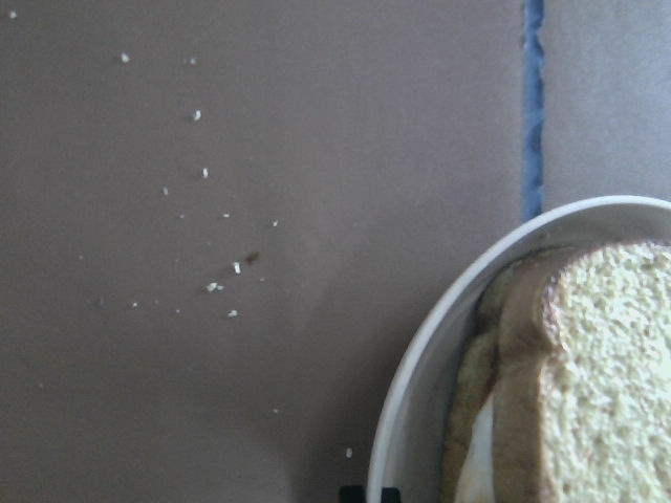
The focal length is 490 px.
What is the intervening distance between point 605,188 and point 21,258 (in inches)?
8.59

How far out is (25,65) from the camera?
0.151 meters

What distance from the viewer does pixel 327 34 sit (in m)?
0.174

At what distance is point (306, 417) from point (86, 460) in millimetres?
71

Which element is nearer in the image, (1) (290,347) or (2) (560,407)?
(2) (560,407)

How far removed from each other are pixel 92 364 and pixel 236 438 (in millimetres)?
52

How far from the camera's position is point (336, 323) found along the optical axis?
0.173m

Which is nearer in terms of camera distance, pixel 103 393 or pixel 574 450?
pixel 574 450

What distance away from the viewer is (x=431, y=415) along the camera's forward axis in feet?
0.546

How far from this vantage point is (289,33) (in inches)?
6.74

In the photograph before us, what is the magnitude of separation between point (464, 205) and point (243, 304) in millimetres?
91

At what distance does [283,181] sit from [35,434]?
0.367 feet

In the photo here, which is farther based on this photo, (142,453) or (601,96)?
(601,96)

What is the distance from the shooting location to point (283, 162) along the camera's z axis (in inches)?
6.69

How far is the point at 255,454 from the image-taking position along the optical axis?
0.165 metres

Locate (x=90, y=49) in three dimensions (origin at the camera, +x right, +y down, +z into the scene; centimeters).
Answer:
(-7.9, -6.6, 15.6)

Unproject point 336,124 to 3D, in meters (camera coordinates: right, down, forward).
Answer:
(0.000, -0.047, 0.175)

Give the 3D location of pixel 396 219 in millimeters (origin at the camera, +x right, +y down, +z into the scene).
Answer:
(23, -13, 180)

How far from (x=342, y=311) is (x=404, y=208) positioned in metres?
0.045

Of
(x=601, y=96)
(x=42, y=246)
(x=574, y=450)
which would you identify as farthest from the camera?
(x=601, y=96)

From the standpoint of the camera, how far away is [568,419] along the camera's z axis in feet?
0.418

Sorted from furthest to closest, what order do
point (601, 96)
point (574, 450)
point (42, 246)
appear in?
point (601, 96)
point (42, 246)
point (574, 450)

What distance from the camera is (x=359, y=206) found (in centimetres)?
17.6
